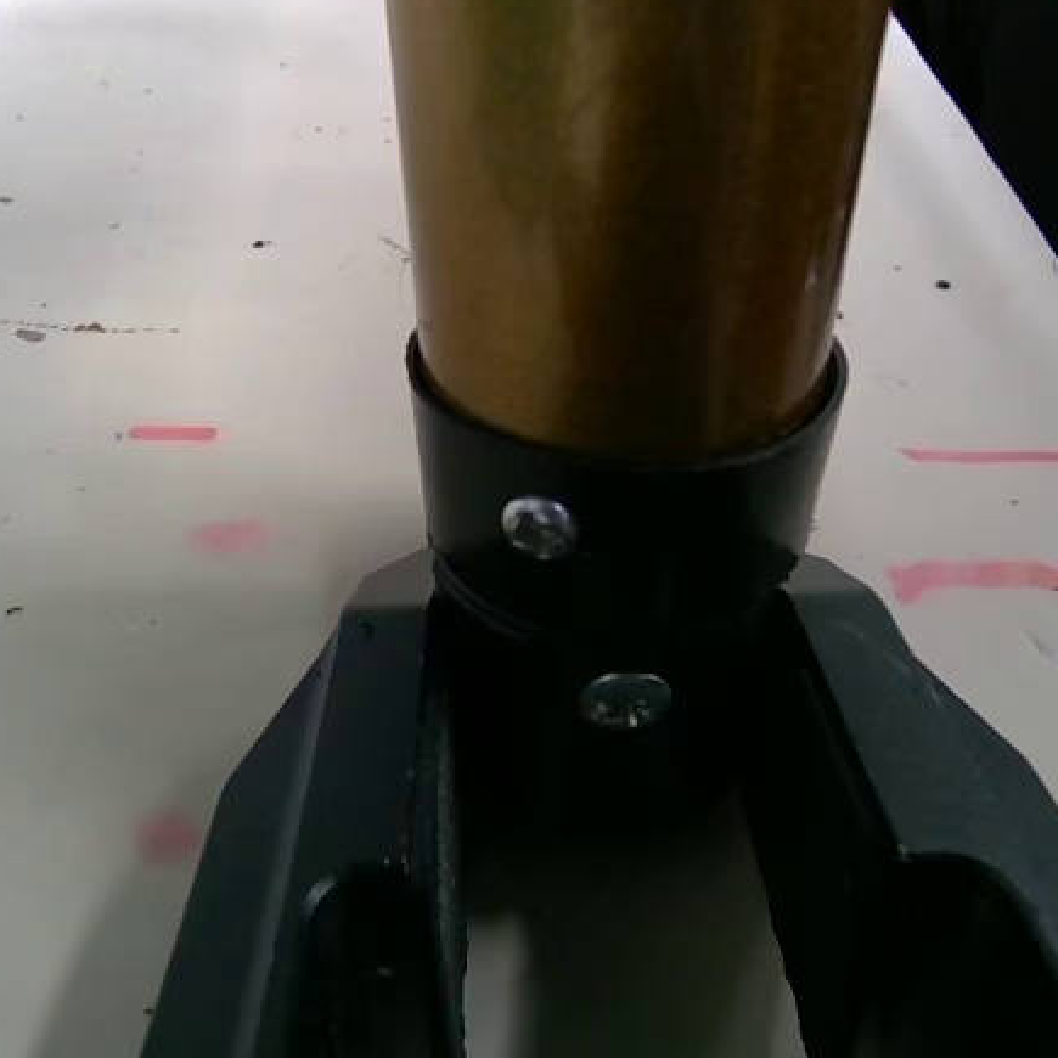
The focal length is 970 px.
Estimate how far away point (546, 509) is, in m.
0.063
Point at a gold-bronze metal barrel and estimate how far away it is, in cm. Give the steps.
Location: (626, 293)
Endpoints: (407, 175), (857, 175)
Apparent size = 857 - 407 = 450 px
Physical size ≈ 2.7 cm
Depth = focal length · physical size / apparent size = 970 · 2.7 / 450 = 5.8 cm
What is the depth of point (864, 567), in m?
0.111
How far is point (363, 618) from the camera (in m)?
0.073
